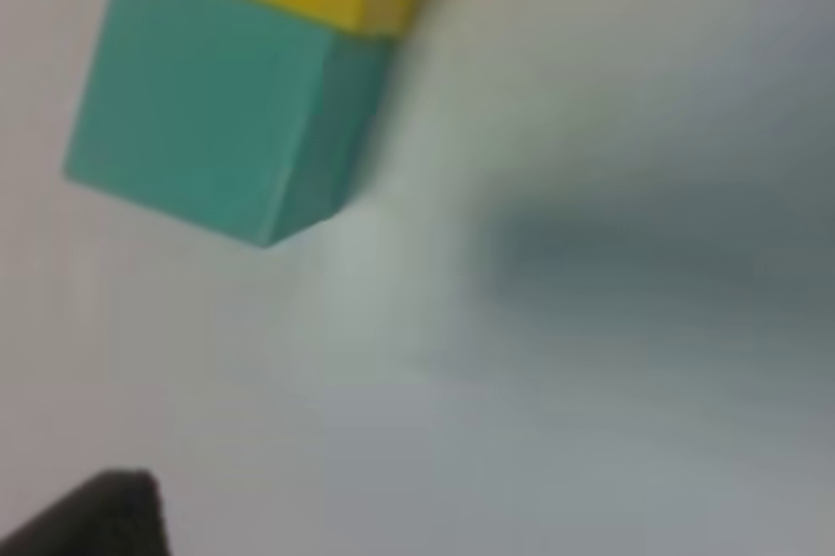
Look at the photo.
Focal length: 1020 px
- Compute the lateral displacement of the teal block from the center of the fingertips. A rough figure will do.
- 2 inches to the left.
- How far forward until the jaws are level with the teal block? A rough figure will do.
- 3 inches.
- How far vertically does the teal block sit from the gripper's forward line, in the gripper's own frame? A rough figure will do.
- 1 inch up.
